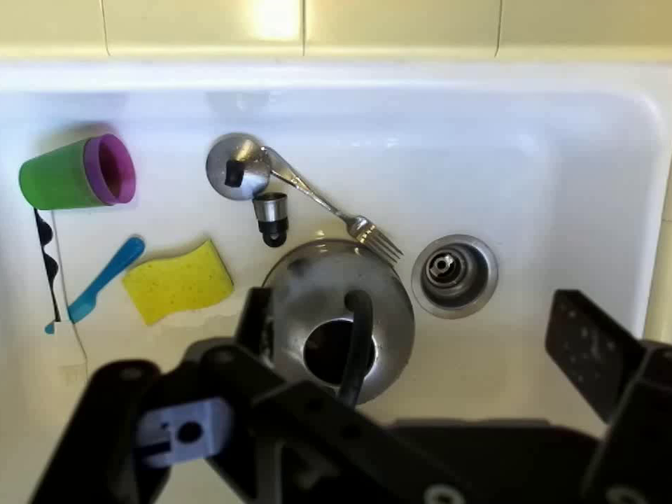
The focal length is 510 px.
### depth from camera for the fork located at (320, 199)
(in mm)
It's 607 mm away.

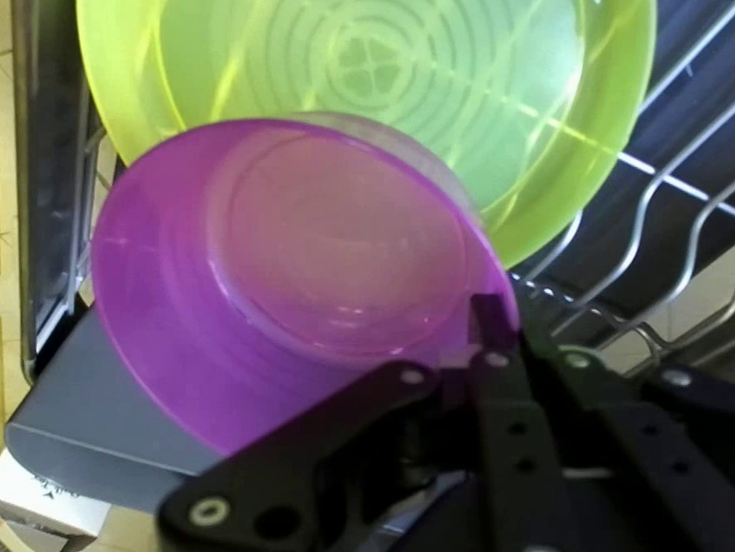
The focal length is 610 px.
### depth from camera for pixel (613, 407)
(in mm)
It's 102 mm away.

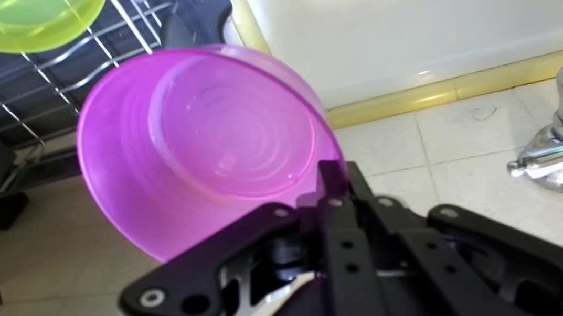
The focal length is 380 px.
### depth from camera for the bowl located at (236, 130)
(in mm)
It's 193 mm away.

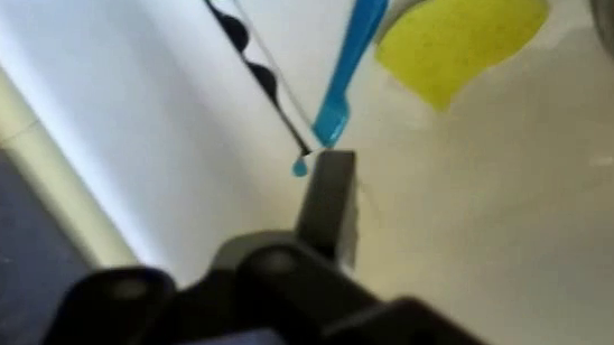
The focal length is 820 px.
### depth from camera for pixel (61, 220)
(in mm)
It's 498 mm away.

